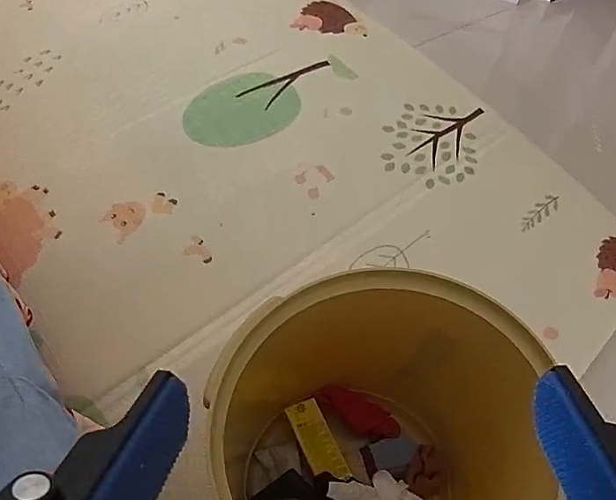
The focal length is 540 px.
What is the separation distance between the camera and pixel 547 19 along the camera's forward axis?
1.234 m

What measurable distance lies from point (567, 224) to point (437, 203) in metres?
0.236

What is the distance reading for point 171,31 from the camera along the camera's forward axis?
987mm

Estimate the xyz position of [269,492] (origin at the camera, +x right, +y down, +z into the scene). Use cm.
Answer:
(-4.6, 26.2, 54.8)

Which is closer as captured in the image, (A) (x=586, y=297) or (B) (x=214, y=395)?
(B) (x=214, y=395)

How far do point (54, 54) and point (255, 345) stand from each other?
823 millimetres

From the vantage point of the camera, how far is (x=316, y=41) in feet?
3.330

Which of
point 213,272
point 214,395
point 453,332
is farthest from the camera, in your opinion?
point 213,272

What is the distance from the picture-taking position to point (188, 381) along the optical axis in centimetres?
63.8

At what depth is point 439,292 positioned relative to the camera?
436 millimetres

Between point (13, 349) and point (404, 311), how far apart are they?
1.030 feet

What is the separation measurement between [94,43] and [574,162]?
96.2cm

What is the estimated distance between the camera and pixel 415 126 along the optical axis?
91.7 cm

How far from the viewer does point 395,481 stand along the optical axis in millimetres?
550

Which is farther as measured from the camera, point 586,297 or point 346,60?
point 346,60

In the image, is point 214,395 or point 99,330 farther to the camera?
point 99,330

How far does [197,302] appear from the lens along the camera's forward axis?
0.695m

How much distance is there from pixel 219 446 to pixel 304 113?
0.660m

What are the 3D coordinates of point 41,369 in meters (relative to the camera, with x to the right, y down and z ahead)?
(-0.193, 0.086, 0.351)

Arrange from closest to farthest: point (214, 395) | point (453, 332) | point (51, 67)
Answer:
point (214, 395) → point (453, 332) → point (51, 67)

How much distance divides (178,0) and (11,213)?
0.595m

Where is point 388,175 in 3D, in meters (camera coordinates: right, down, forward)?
(0.127, -0.119, 0.847)

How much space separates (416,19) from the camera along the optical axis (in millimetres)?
1126
